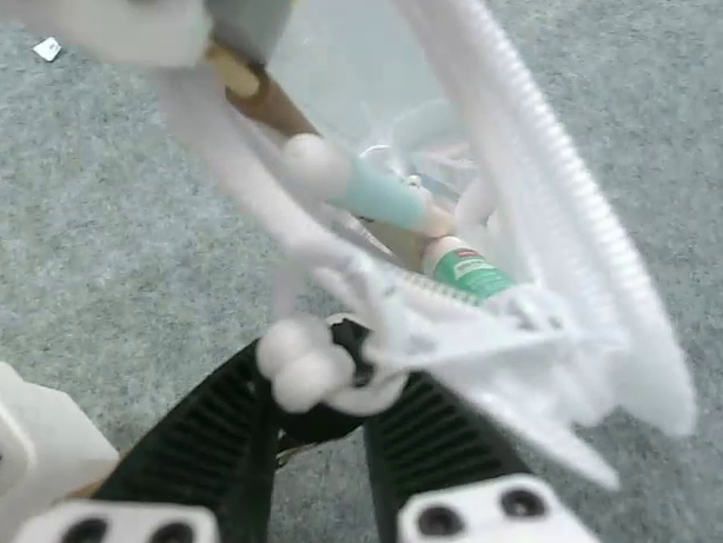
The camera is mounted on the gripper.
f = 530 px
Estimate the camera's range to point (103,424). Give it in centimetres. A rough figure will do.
about 25 cm
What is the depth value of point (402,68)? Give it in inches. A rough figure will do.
about 13 in
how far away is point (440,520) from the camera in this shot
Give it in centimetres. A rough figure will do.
about 8 cm
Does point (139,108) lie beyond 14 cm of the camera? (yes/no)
yes
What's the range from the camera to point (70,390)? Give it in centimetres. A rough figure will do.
about 25 cm
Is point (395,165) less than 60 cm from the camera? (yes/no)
yes
